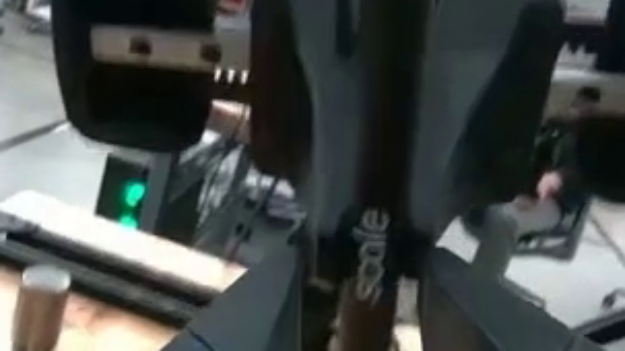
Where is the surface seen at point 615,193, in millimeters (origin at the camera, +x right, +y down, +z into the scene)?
(86, 5, 190)

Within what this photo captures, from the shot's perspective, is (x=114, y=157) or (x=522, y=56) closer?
(x=522, y=56)

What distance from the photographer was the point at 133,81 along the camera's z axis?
0.197 m

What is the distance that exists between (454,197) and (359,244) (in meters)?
0.041

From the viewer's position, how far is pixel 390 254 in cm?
11.2

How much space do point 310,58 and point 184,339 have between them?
0.090 metres

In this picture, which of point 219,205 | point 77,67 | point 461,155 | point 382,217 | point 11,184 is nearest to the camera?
point 382,217

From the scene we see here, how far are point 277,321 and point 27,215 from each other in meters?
0.785

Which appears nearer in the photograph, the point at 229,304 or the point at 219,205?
the point at 229,304

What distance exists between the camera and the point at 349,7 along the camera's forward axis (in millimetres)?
157

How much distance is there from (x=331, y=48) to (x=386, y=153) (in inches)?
2.18

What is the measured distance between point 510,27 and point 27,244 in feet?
2.230

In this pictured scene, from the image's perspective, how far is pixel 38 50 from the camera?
5.203 meters

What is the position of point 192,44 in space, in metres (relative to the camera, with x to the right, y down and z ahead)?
(-0.033, -0.036, 0.182)

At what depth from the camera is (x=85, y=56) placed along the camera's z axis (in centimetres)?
18.5

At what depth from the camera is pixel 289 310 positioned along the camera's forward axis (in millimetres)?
84

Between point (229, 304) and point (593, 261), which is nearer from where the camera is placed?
point (229, 304)

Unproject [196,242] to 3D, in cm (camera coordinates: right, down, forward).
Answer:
(-42.6, 24.6, 246.3)

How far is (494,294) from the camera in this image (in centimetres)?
8.6

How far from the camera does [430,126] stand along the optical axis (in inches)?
5.09

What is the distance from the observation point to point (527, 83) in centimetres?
16.1

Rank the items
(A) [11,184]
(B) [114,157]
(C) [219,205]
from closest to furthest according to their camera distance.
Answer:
1. (B) [114,157]
2. (C) [219,205]
3. (A) [11,184]

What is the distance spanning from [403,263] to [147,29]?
10.8cm
